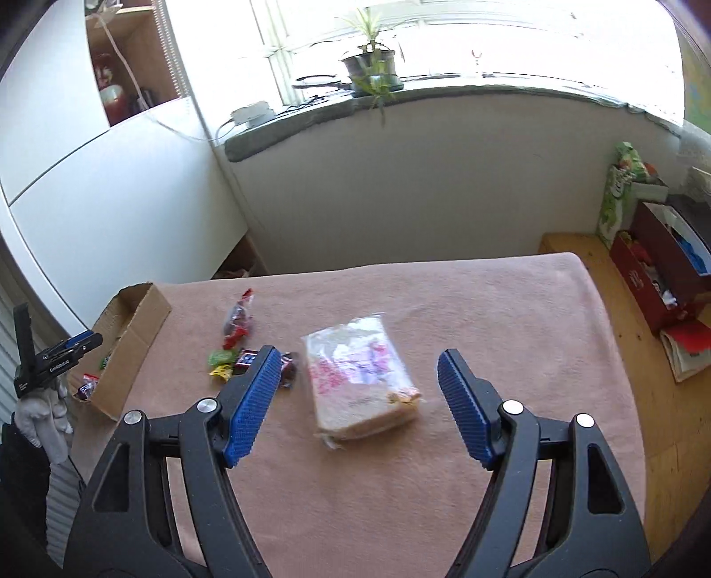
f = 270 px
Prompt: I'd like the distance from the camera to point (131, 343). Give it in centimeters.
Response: 31.5 cm

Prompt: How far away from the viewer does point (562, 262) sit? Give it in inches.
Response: 10.7 in

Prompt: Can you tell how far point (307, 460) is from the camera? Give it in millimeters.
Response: 195 mm

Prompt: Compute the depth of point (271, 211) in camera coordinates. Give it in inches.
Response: 31.4 in

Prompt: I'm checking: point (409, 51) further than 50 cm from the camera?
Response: Yep

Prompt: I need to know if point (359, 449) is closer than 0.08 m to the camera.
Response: Nope

